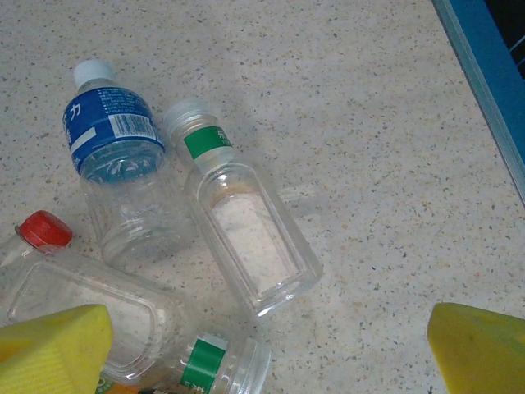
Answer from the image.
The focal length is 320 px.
With x set to the barcode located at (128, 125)'s center column, would img[:, :x] contain the red cap located at (43, 229)'s center?
=> yes
If I exchange the positions of the barcode and the red cap located at (43, 229), which way does the barcode travel in this photo, right or left?
=> left
Hooking the blue-labelled bottle located at (137, 209) and towing it rightward across the picture would take it which way, toward the centre or away from the centre?
=> toward the centre
Assuming x increases rightward, does the blue-labelled bottle located at (137, 209) have a larger x-coordinate than the image's centre pixel?
=> no
